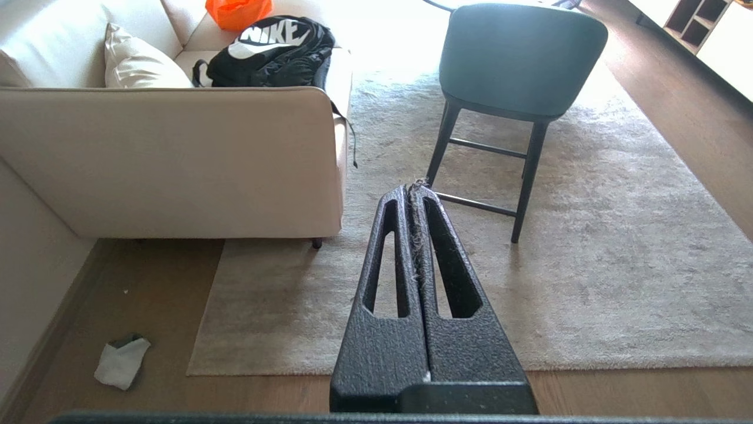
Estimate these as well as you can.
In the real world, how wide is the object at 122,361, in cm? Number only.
11.5
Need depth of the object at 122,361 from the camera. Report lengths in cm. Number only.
106.9
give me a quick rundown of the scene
It's a living room seen from above a gripper, with a light beige sofa on the left holding a cushion, a bag and something orange. A dark-legged seat with a blue-grey back stands on a large grey rug over wood flooring. A small crumpled white and grey item lies on the floor at the lower left.
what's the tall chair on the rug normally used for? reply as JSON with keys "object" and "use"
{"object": "tall chair", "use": "sitting on"}
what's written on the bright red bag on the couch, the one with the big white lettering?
The bag with the big white lettering is black, not red, and it says NIKE.
